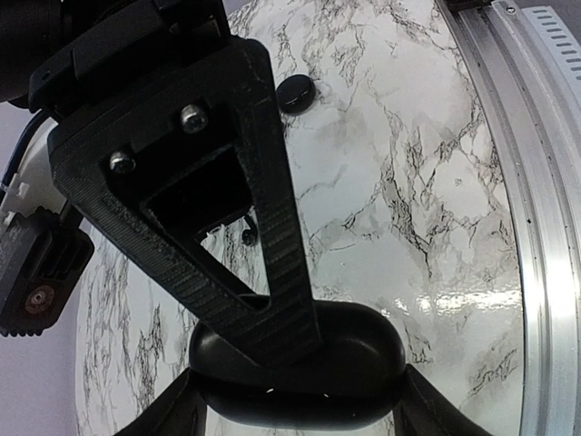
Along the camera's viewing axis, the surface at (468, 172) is 20.7 cm out.
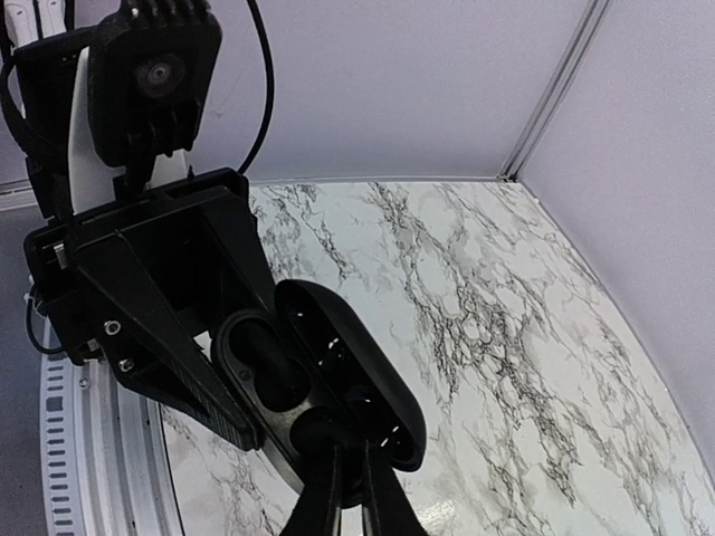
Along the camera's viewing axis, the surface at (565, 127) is 66.0 cm out.
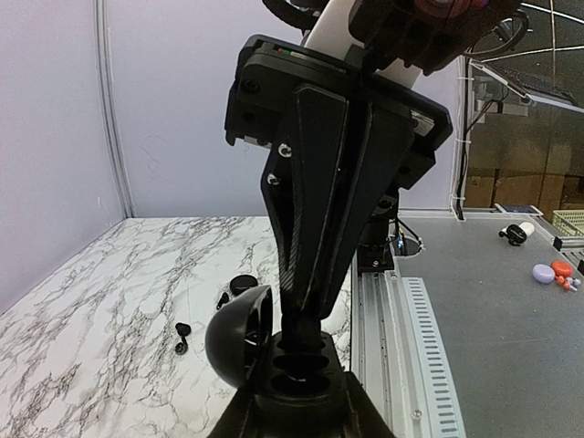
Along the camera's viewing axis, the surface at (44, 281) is 55.7 cm out.
